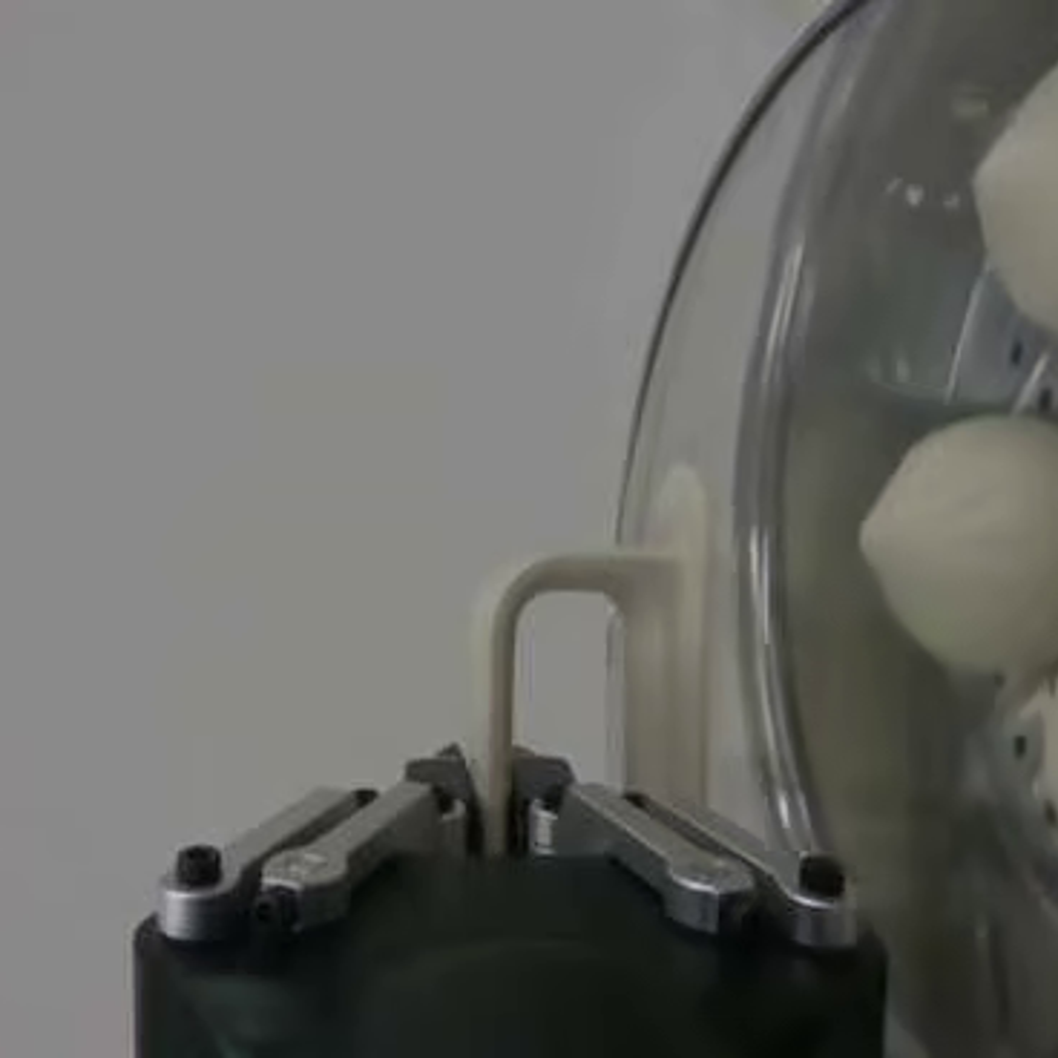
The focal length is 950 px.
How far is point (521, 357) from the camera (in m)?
0.543
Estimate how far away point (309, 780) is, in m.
0.523
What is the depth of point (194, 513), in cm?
52.8
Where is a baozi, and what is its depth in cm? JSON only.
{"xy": [993, 544], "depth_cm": 23.9}
